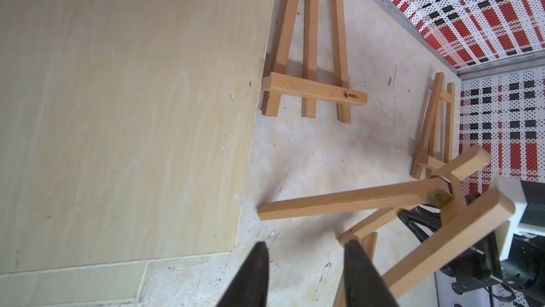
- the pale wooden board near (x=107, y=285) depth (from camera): 8.9 in
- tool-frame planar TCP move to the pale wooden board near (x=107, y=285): Left by 7.4 in and down by 5.7 in
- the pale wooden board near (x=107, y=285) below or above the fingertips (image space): Below
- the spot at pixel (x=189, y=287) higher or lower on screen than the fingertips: Lower
